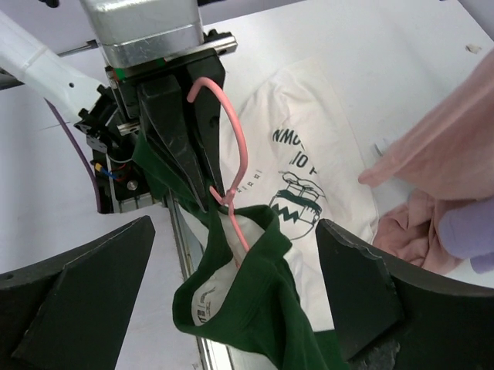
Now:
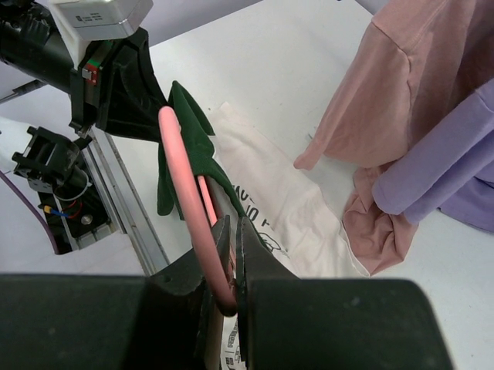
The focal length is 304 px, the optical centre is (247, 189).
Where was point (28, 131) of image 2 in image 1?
[98, 89]
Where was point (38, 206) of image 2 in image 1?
[91, 162]
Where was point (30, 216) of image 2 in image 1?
[82, 170]
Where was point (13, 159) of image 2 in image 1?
[79, 114]
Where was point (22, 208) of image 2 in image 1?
[76, 160]
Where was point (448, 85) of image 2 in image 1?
out of view
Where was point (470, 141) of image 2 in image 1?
out of view
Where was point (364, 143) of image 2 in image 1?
[445, 173]
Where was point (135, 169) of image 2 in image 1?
hidden
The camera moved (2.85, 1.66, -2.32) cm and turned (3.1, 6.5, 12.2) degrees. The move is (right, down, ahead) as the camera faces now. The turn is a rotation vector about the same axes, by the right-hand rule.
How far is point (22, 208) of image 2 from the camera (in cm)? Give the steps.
In image 1: (76, 160)
Lens distortion: small
Corrected for the turn = (76, 160) rotated by (-3.1, -6.5, -12.2) degrees = (27, 218)
Disparity in y = 218 - 208 = 10 px
Pixels from centre = 218 - 189 = 29 px
Depth = (focal length × move down - pixels from centre × move ahead) / disparity = (304 × 1.66 - 29 × (-2.32)) / 10 = (504.64 - (-67.28)) / 10 = 571.92 / 10 = 57.2 cm
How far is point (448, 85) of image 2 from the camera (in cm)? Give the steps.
In image 1: out of view, so can't triangulate
Depth by eye ≈ 35.0 cm
